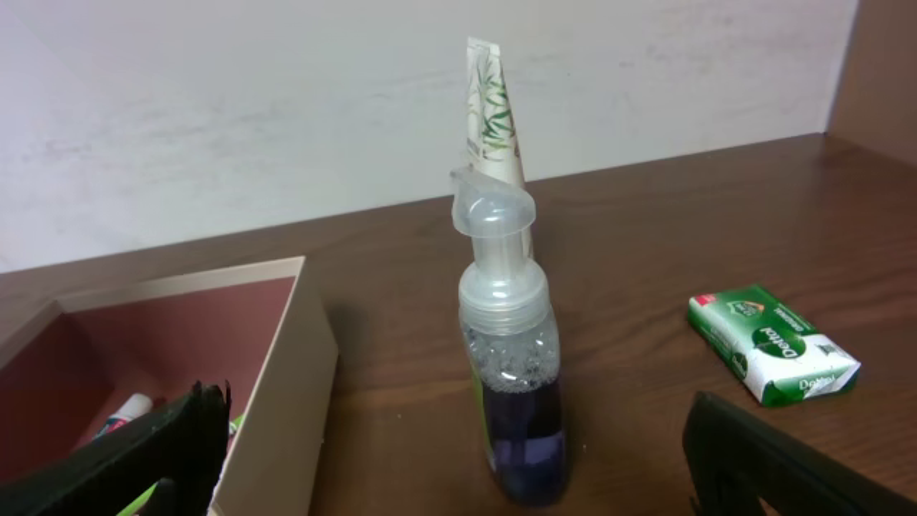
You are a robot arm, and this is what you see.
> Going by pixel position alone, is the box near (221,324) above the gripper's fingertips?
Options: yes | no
yes
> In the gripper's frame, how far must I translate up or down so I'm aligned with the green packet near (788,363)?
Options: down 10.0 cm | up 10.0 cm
down 10.0 cm
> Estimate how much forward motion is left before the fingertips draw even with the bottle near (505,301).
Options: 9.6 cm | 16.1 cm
9.6 cm
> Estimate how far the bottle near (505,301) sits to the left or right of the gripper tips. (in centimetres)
Right 2.0 cm.
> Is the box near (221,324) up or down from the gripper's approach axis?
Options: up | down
down
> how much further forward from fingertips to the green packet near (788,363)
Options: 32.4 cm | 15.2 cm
15.2 cm
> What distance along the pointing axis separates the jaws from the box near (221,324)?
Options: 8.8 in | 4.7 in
8.8 in
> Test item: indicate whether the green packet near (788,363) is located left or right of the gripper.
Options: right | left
right
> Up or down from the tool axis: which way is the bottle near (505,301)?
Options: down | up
down
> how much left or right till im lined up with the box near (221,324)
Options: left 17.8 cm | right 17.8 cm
left 17.8 cm
